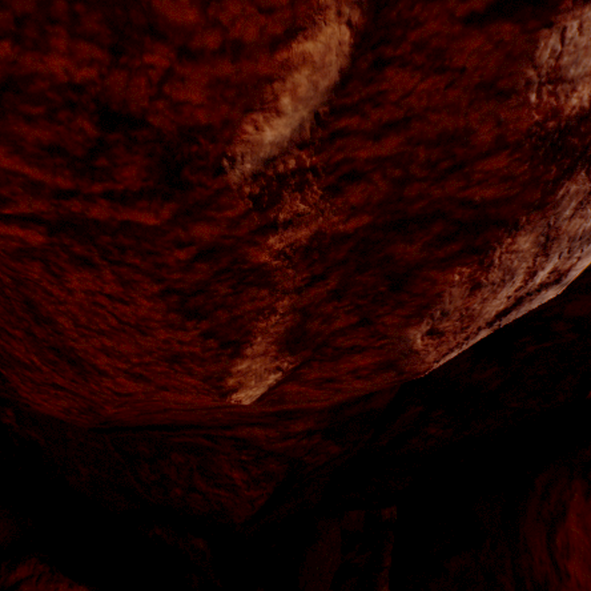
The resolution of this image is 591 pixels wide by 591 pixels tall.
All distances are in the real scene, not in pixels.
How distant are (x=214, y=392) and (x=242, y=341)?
0.52 meters

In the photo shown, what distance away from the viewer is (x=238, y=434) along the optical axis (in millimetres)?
4904

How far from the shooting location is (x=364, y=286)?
2.93m

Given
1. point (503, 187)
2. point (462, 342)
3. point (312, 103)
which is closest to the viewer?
point (312, 103)

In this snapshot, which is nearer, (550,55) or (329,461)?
(550,55)

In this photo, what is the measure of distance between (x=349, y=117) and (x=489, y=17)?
0.67m

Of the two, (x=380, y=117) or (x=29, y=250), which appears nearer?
(x=380, y=117)

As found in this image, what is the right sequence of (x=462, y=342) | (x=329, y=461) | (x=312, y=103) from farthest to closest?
(x=329, y=461), (x=462, y=342), (x=312, y=103)

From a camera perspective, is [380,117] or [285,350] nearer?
[380,117]

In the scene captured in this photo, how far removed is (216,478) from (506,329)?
4.37 m

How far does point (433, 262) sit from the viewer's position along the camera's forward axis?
2.93m

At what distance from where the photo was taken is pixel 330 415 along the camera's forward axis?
510 cm

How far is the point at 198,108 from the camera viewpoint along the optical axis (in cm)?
165

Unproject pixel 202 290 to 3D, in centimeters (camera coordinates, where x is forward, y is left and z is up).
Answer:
(245, 55, 3)

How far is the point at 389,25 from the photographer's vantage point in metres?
1.72

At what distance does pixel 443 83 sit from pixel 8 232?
232 centimetres

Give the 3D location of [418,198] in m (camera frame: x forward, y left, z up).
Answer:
(2.51, -0.70, 0.56)

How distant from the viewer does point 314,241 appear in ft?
8.05

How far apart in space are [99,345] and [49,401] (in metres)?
1.54

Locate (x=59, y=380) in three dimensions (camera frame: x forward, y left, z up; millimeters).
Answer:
(3365, 1942, -692)

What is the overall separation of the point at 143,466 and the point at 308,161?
209 inches

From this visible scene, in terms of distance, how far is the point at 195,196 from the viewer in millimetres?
1926

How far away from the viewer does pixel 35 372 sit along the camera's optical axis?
3.40 meters
